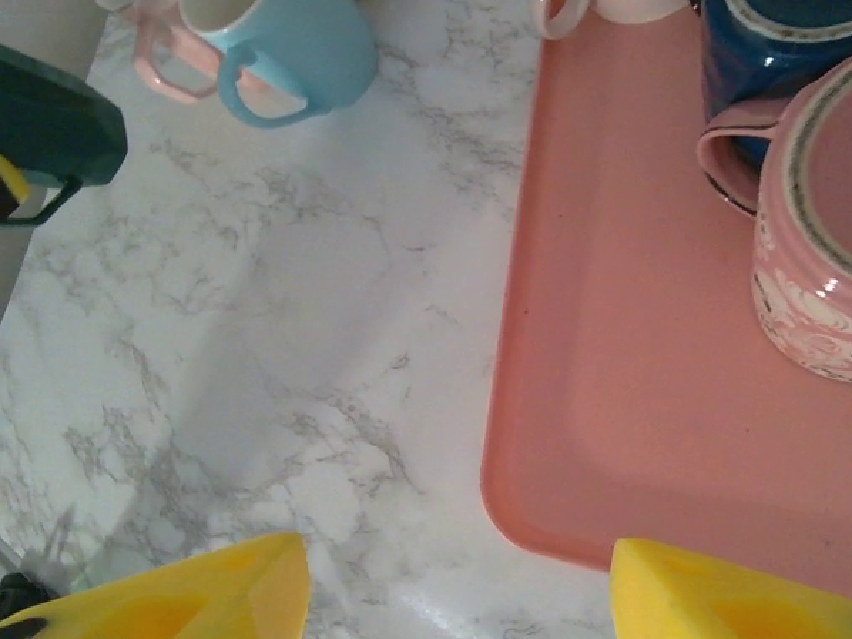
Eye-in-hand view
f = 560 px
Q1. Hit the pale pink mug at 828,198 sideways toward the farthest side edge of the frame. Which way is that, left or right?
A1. Left.

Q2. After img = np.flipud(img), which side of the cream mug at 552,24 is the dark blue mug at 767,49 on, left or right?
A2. Right.

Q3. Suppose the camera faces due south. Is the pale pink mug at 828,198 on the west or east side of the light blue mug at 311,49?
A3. West.

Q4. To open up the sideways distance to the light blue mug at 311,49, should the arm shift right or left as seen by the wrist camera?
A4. Right.

